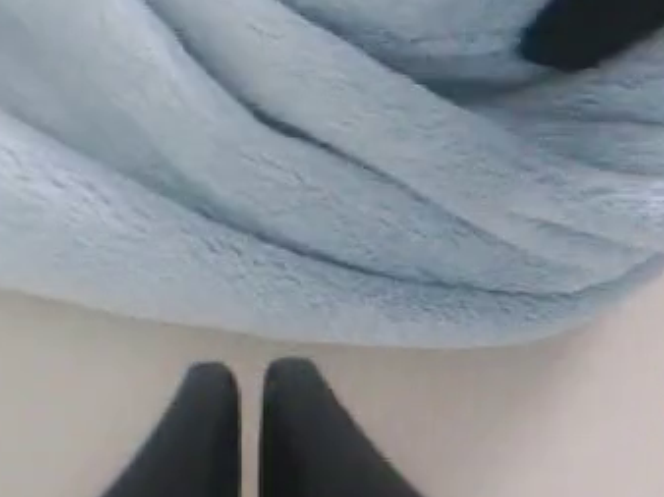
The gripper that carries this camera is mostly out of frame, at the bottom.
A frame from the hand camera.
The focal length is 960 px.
For this frame, decide whether the end effector is aligned with the towel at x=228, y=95 to within 0.8 cm. nope
How far away along the pointing direction is the towel from the gripper fingertips, in cm? Looks like 12.9 cm.
